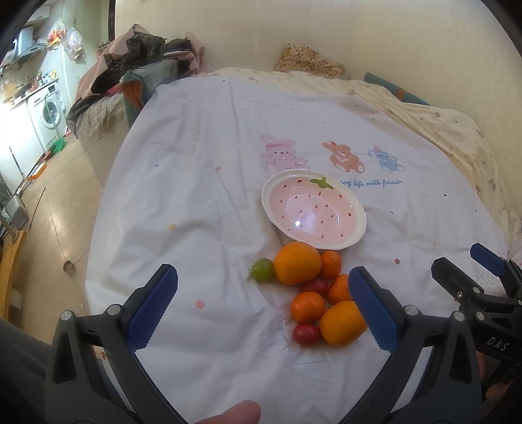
the green fruit at (262, 269) width, estimated (centimetres) = 3.0
Euclidean the strawberry plate at (270, 192)–the red tomatoes at (306, 333) (centimetres) = 24.3
farther from viewpoint the green fruit at (262, 269) vs the strawberry plate at (270, 192) = strawberry plate
the small mandarins at (307, 307) vs the white sheet at (195, 182) farther = white sheet
